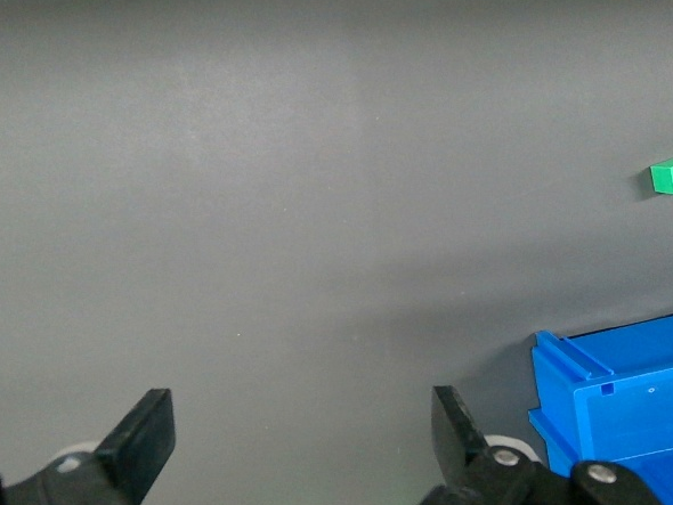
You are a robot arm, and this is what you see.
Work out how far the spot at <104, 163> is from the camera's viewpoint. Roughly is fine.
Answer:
56cm
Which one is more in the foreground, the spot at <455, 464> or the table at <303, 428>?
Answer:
the spot at <455, 464>
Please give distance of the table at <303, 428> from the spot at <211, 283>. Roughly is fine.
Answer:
25cm
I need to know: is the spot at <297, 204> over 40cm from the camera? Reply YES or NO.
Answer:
YES
